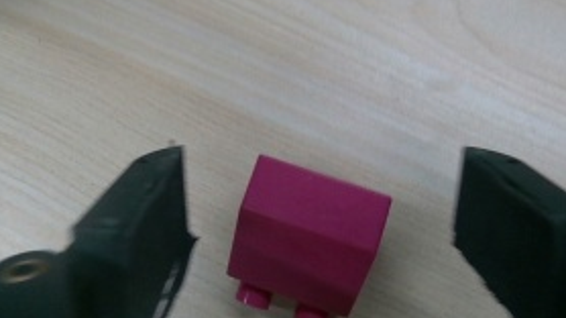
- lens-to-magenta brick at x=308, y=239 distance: 4 inches
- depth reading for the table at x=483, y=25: 6 inches
